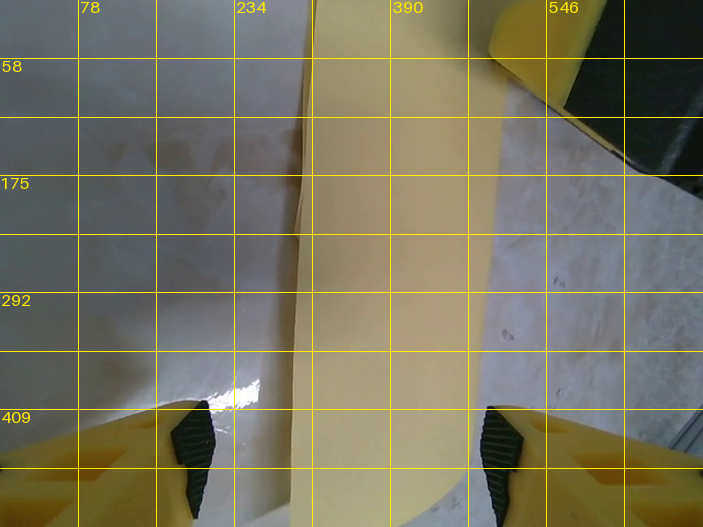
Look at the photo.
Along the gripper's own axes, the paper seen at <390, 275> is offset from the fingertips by 1.5 cm to the right, 0.3 cm up and 6.6 cm forward.
